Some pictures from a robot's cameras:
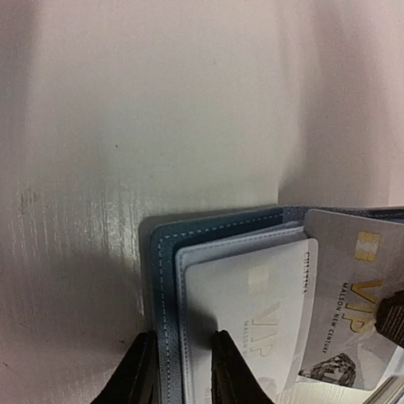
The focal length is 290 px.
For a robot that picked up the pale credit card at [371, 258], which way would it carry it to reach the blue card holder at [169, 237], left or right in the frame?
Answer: left
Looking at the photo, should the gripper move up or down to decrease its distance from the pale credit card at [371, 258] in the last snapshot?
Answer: up
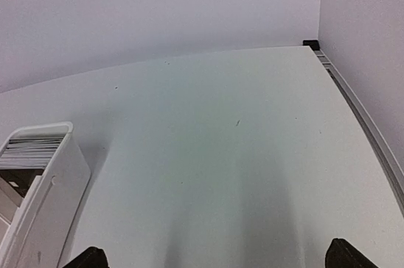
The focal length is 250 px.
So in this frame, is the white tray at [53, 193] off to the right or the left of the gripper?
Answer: left
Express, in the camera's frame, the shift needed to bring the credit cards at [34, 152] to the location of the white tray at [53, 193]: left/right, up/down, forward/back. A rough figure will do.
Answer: right 50 mm; down 32 mm; back 36 mm
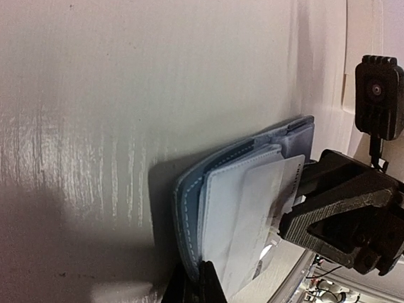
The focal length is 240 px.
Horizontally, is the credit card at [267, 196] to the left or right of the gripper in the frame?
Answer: right
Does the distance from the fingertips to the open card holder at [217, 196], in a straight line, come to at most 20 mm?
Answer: no
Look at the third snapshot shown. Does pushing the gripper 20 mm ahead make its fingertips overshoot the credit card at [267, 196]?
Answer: no
